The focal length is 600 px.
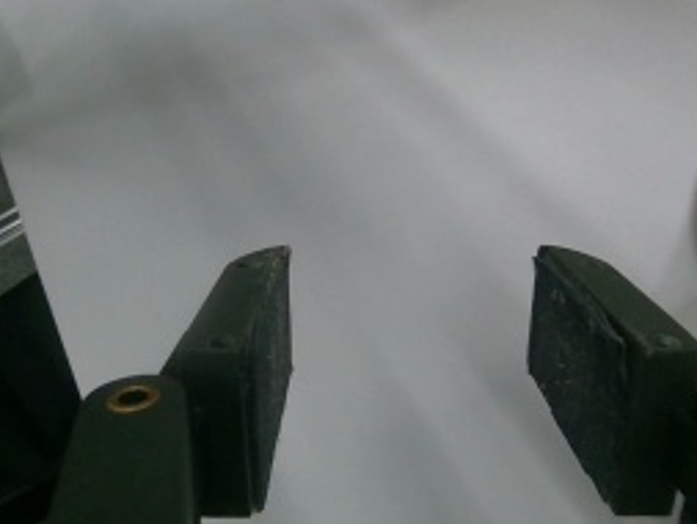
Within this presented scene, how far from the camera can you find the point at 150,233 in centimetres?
25.1

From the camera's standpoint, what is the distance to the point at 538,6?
0.269 m

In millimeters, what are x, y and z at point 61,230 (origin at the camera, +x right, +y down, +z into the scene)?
(-125, -14, 265)

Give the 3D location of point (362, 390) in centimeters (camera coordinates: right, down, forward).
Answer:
(0.5, 4.1, 19.2)

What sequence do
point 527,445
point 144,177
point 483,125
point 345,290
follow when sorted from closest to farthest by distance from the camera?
point 527,445, point 345,290, point 483,125, point 144,177

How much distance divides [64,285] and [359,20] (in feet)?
0.596

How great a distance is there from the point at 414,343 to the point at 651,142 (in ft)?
0.380

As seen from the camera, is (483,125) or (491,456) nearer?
(491,456)

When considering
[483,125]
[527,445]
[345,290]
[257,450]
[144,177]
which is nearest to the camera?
[257,450]

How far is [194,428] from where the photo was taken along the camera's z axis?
7.2 centimetres

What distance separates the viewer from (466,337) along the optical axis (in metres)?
0.193

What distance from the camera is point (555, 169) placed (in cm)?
22.0

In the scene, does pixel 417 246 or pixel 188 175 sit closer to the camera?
pixel 417 246

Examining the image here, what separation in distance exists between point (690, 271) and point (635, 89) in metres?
0.083

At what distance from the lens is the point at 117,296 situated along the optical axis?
23.8cm

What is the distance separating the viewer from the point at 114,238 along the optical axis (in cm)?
25.5

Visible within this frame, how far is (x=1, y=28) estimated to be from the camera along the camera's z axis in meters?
0.362

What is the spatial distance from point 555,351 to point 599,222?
127 millimetres

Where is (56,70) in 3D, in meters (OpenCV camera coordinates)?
(-0.158, -0.104, 0.328)

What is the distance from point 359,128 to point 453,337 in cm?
10.5

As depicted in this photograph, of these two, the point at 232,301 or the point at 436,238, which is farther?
the point at 436,238

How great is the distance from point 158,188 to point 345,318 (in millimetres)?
112

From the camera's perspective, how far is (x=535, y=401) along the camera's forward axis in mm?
177
